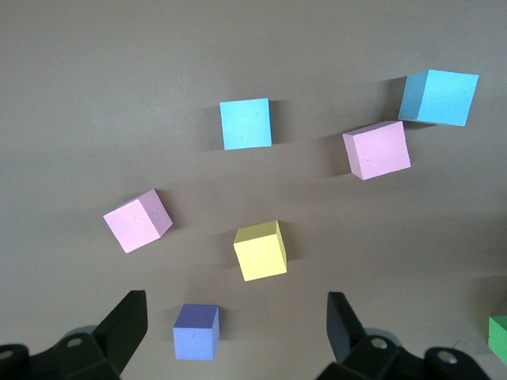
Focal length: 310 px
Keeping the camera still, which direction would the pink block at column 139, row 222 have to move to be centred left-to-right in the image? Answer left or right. Right.
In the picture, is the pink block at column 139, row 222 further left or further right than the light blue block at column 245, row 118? Left.
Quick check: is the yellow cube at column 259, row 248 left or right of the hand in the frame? Right.
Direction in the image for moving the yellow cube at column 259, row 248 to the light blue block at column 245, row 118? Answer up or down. Up.
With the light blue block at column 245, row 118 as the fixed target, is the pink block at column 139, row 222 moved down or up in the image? Up.
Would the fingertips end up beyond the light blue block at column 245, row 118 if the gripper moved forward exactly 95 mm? Nope.
